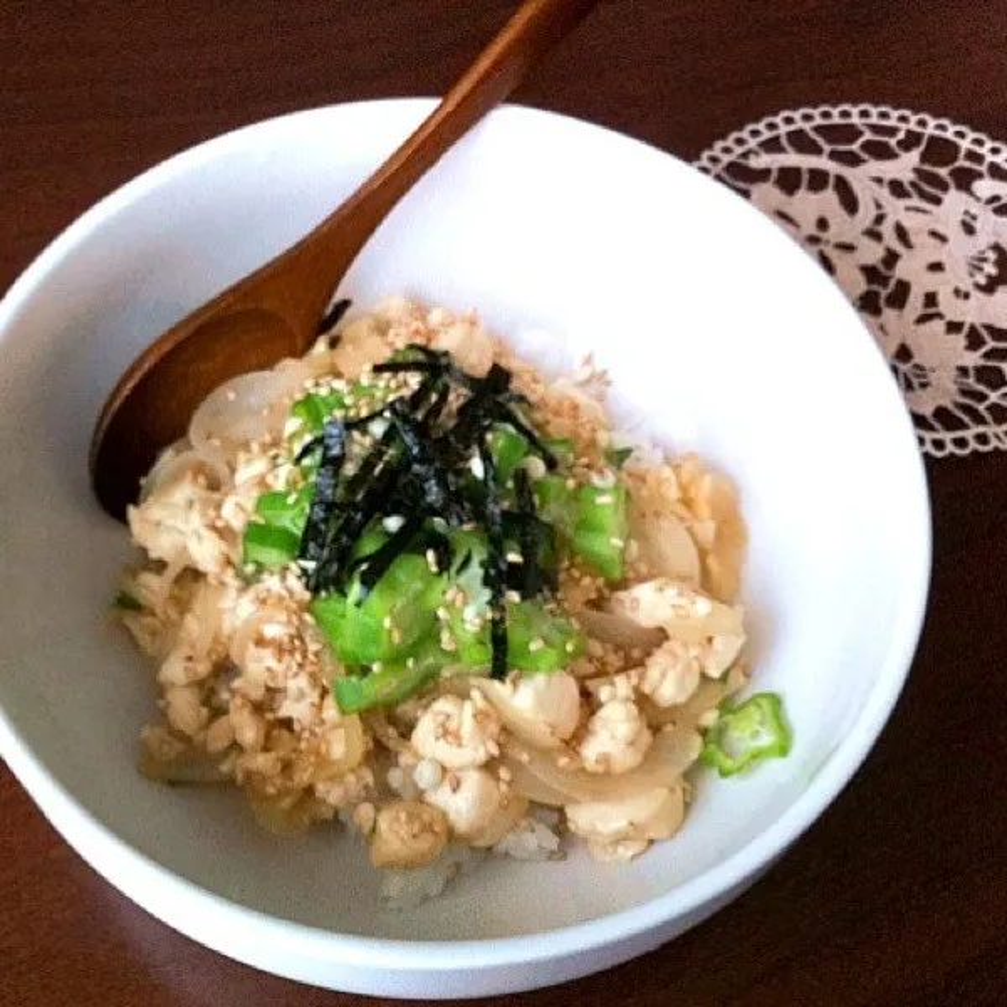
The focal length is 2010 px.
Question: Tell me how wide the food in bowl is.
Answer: 125 mm.

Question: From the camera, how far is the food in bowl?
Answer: 365 mm.

